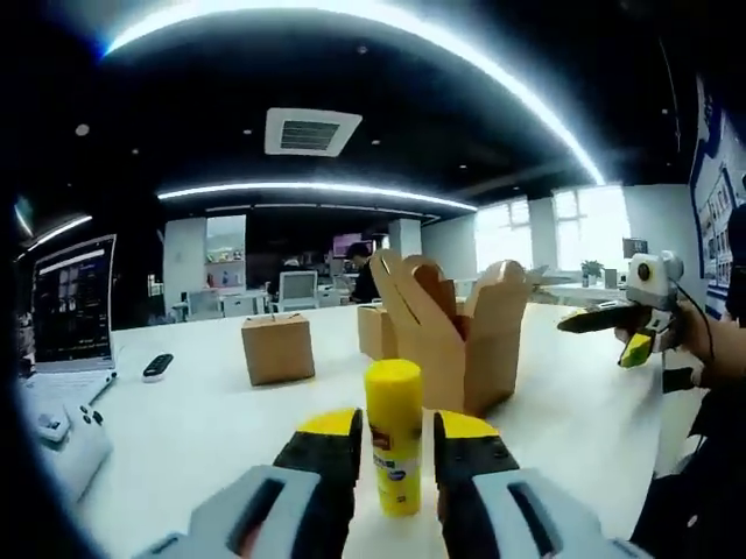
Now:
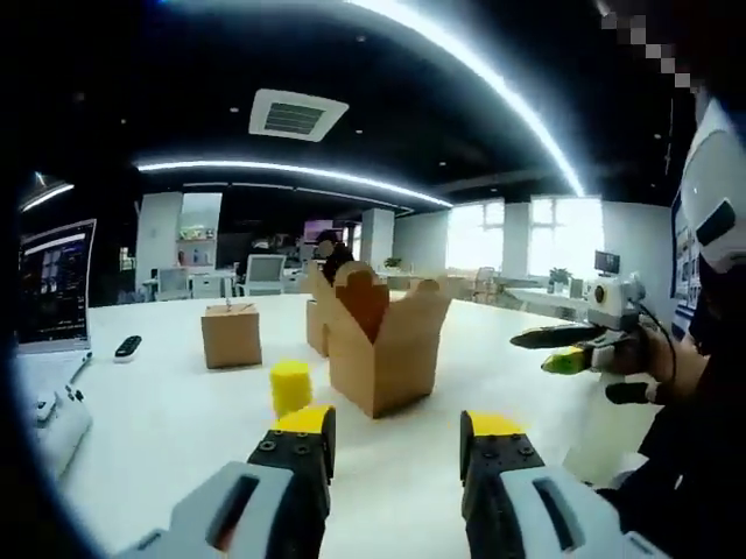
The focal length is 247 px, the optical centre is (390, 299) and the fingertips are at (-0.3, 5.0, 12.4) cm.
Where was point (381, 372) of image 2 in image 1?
[470, 372]
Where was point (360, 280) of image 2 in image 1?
[427, 275]
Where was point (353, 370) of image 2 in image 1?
[438, 373]
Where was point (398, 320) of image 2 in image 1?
[485, 312]
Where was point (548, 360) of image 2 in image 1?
[624, 354]
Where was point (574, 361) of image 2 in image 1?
[643, 351]
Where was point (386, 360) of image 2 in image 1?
[474, 358]
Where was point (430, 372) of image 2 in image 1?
[514, 369]
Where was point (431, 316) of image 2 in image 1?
[514, 305]
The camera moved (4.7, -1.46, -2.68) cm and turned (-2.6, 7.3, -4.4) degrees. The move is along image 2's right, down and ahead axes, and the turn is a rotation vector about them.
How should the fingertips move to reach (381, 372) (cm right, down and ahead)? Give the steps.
Match in image 1: (470, 372)
Lens distortion: too large to triangulate
Estimated depth: about 23.0 cm
Right of the camera: about -0.9 cm
Down from the camera: about 7.1 cm
Offset = (right, down, depth) - fingertips = (-0.9, 7.1, 23.0) - (-0.3, 5.0, 12.4) = (-0.6, 2.1, 10.6) cm
Would closing now pinch that exact spot? no
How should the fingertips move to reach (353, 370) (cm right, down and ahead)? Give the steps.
Match in image 1: (438, 373)
Lens distortion: small
With the camera's turn undone = (438, 373) rotated by (2.6, -7.3, 4.4) degrees = (400, 362)
Shift in x = 400 - 353 = 47 px
Pixels from centre = 400 - 390 = 10 px
Depth = (focal length * move right - pixels from centre * move ahead) / shift = (247 * 4.7 - 10 * (-2.68)) / 47 = (1160.9 - (-26.8)) / 47 = 1187.7 / 47 = 25.3 cm
Right of the camera: about -4.0 cm
Down from the camera: about 7.6 cm
Offset = (right, down, depth) - fingertips = (-4.0, 7.6, 25.3) - (-0.3, 5.0, 12.4) = (-3.7, 2.6, 12.9) cm
Would closing now pinch that exact spot? no
